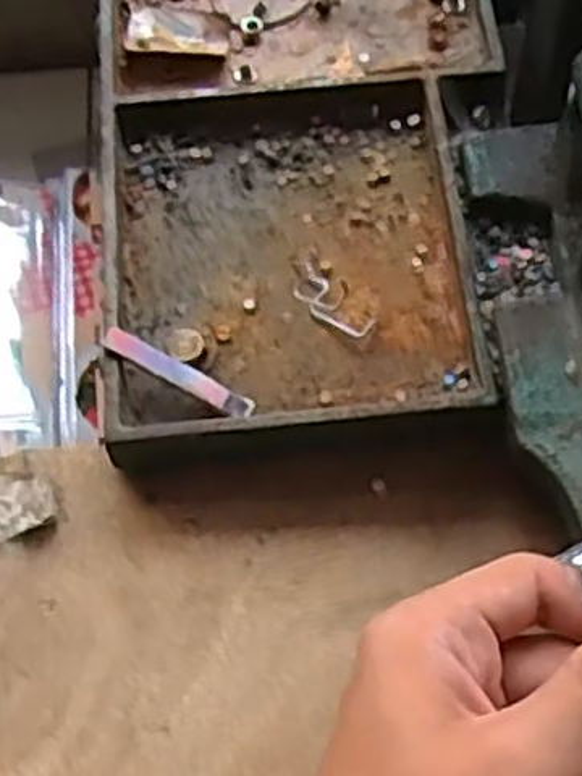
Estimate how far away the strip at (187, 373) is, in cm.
36.1
